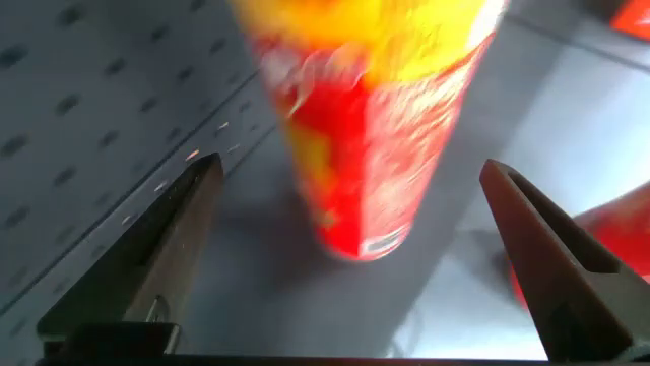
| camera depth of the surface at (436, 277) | 0.204 m. |
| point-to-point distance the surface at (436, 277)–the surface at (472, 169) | 0.088 m. |
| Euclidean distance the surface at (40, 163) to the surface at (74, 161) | 0.013 m. |
